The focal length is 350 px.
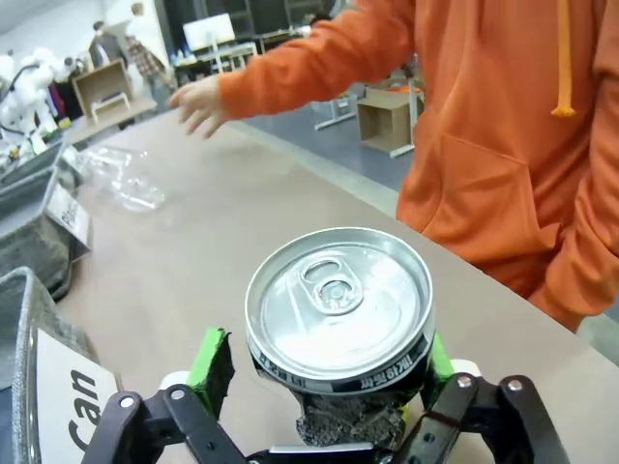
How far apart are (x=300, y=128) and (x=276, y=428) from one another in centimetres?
361.9

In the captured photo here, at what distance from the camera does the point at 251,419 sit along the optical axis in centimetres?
20.0

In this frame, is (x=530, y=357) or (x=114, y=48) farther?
(x=114, y=48)

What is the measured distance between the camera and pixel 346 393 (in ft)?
0.279

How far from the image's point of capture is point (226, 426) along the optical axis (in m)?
0.198

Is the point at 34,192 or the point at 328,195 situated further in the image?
the point at 34,192

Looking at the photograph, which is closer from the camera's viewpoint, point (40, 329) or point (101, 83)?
point (40, 329)

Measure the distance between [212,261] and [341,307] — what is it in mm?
263

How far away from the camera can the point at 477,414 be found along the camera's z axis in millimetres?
91

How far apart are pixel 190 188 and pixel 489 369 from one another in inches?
17.25

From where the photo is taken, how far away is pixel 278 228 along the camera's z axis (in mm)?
361

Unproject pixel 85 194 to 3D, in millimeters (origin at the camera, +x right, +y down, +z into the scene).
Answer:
(-422, -86, 561)

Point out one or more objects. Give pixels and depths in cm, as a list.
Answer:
- can (338, 309): 9.5 cm

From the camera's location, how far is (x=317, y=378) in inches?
3.30

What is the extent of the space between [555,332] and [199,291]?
29.4cm

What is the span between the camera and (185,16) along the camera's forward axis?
4597 mm

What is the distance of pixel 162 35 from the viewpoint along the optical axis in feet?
14.969

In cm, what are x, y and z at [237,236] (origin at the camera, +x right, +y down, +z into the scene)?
(-7.7, -0.4, 36.3)
